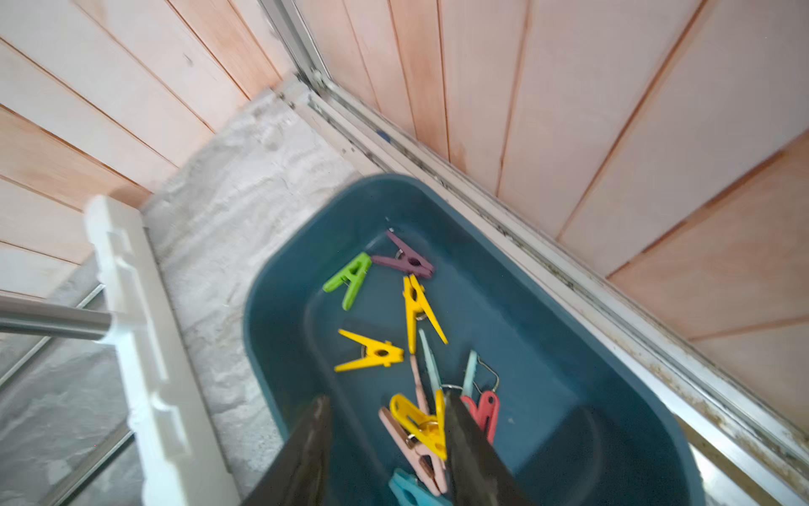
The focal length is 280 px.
(1) For alignment with the blue bin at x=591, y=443, is a rightward move of the end effector required?
Solution: yes
(2) In this wrist-cam shot, is the green clothespin at x=352, y=273 on the left or the right side of the fingers?
Solution: left
(3) the depth at the yellow clothespin at x=383, y=353? I need it in centimetres.
Solution: 22.5 cm
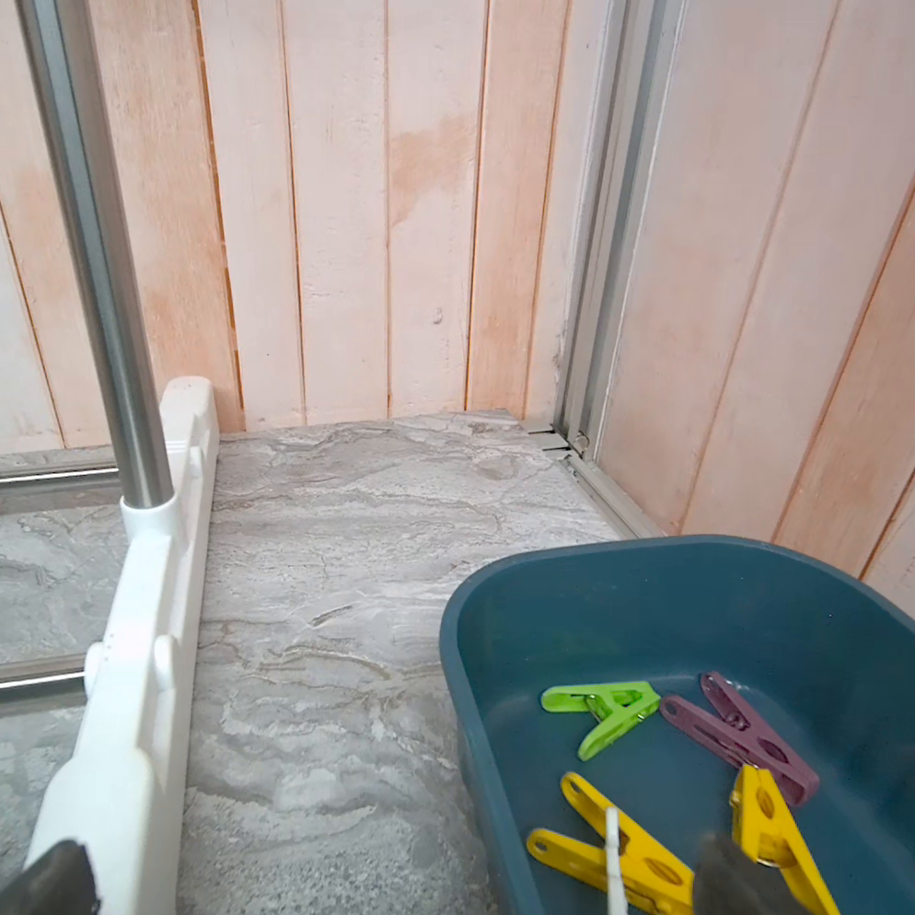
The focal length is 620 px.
(4) For alignment with the yellow clothespin at x=656, y=877, is a rightward move of the end effector required?
Solution: yes
(5) In this wrist-cam shot, is the green clothespin at x=619, y=704 on the left or the right side of the fingers?
Solution: right
(6) the depth at the green clothespin at x=619, y=704? I need it in centimetres.
Solution: 25.4 cm
